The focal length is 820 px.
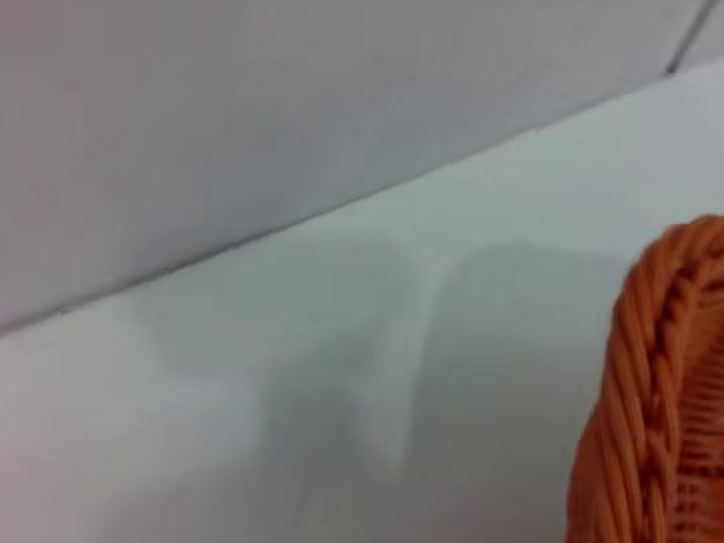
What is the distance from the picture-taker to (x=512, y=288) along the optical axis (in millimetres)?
327

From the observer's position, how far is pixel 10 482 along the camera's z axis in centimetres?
29.9

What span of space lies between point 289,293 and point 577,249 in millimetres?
117

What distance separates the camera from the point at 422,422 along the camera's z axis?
12.09 inches

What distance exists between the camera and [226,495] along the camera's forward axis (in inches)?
11.76

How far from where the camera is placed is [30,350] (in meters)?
0.318

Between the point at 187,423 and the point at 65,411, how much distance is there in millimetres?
46

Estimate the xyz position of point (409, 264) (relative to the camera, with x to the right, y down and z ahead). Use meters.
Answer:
(0.019, -0.003, 0.332)

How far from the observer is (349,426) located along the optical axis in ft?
1.010

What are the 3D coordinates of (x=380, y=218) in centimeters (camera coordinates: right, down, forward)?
(0.8, -2.2, 34.1)

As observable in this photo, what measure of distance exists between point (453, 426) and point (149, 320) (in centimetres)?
12.5

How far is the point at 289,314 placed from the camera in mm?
325

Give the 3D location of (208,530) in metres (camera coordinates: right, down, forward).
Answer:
(-0.055, 0.092, 0.292)

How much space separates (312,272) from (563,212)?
0.106 m

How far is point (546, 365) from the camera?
313 mm

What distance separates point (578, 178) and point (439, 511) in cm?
14.8

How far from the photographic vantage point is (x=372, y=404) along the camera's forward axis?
0.311 m

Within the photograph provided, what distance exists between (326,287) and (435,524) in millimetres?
101
